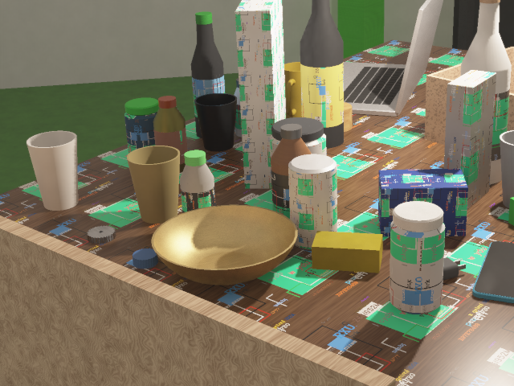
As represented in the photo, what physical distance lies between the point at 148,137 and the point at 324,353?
0.902 m

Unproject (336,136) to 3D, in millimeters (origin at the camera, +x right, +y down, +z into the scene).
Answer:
(142, -102, 1596)

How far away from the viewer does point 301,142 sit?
49.42 inches

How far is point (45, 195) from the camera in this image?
139.4 centimetres

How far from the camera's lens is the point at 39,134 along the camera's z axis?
1406mm

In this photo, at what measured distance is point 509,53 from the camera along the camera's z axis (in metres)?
1.712

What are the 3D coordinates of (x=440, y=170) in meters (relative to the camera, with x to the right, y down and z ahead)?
(0.266, -0.033, 1.285)

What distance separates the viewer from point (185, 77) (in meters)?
4.741

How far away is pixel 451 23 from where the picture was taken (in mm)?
4764

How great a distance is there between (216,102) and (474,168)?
524 millimetres

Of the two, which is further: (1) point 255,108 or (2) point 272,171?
(1) point 255,108

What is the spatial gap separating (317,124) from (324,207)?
0.198 m

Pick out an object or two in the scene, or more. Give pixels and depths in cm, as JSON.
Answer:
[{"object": "box", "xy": [425, 189], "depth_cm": 122.9}]

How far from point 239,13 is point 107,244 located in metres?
0.395

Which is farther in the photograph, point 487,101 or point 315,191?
point 487,101

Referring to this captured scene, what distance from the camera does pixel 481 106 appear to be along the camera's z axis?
129.5 centimetres

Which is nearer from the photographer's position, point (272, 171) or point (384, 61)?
point (272, 171)

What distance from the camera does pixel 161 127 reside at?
1.489m
